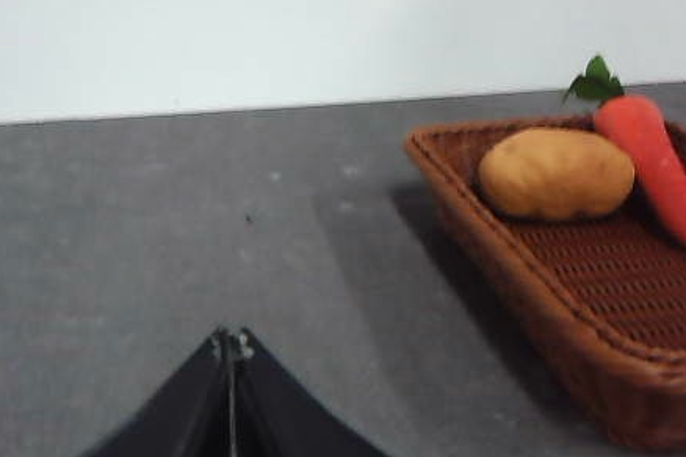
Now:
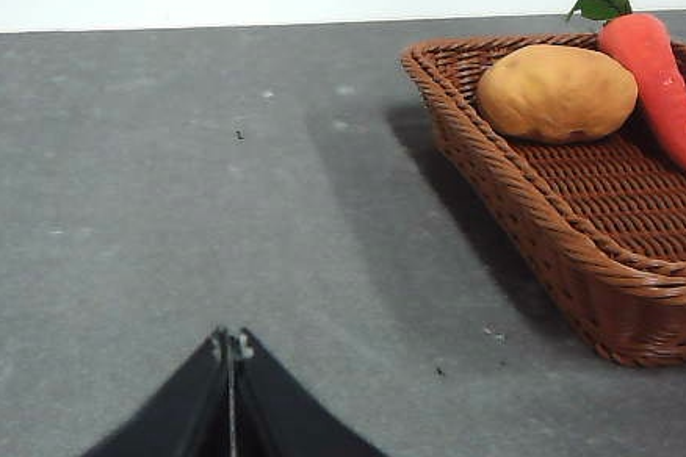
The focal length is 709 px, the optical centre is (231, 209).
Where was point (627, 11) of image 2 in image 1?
[620, 94]
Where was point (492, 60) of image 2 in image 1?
[491, 144]
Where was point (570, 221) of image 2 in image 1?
[572, 310]
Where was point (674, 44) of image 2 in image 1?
[668, 125]
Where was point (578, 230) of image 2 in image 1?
[580, 319]
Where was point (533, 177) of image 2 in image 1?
[534, 264]
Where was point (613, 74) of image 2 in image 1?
[609, 156]
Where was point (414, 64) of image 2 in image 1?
[415, 151]
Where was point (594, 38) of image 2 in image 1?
[589, 120]
